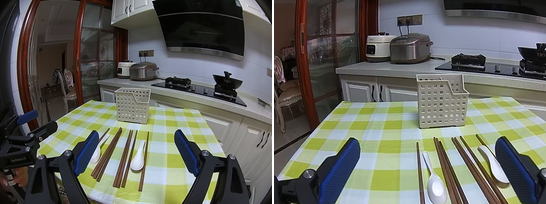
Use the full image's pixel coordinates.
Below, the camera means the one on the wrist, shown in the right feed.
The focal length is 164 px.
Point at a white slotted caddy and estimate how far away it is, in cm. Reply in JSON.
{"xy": [442, 102], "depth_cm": 46.1}
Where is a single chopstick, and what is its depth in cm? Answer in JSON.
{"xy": [422, 189], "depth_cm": 26.7}
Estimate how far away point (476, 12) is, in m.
1.10
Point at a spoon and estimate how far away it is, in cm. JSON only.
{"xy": [435, 181], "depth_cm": 26.5}
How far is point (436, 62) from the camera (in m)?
1.16
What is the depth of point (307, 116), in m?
1.03
